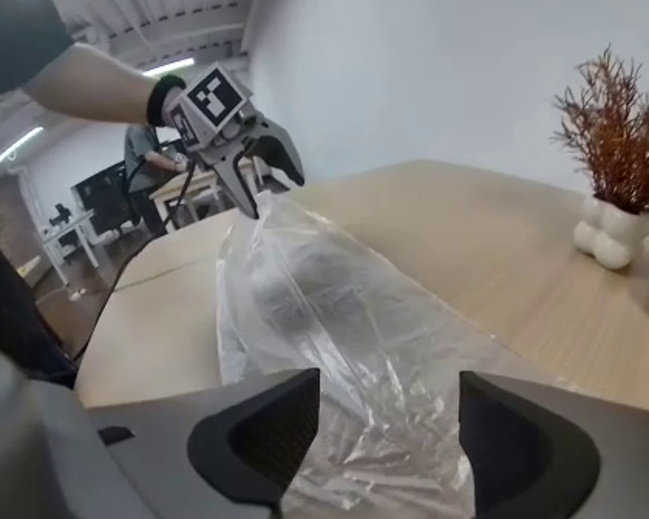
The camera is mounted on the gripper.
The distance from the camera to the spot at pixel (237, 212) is 641mm.
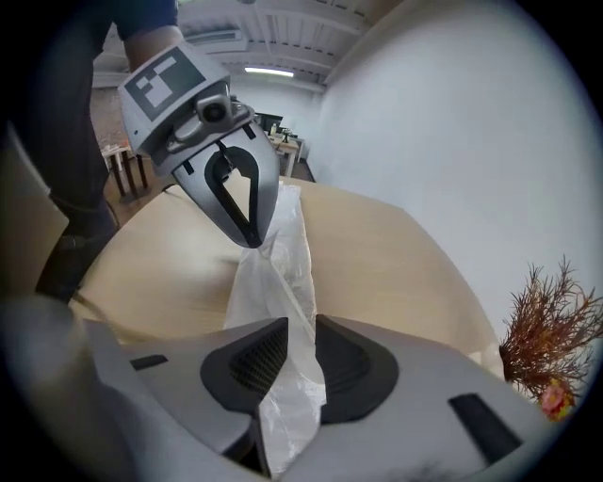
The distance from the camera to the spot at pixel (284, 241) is 267mm.
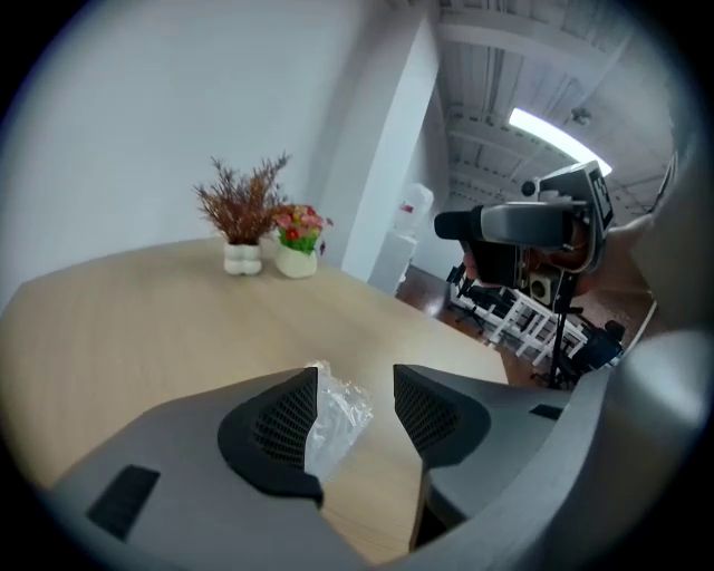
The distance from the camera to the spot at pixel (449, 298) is 3287mm.
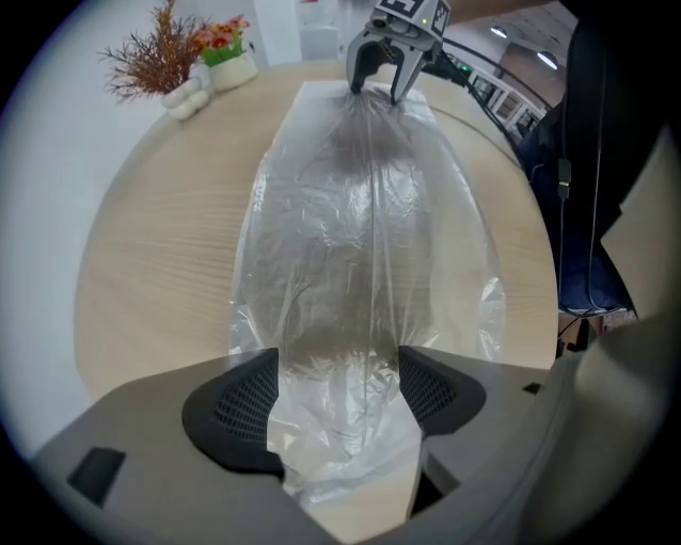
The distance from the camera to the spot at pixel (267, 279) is 115mm.
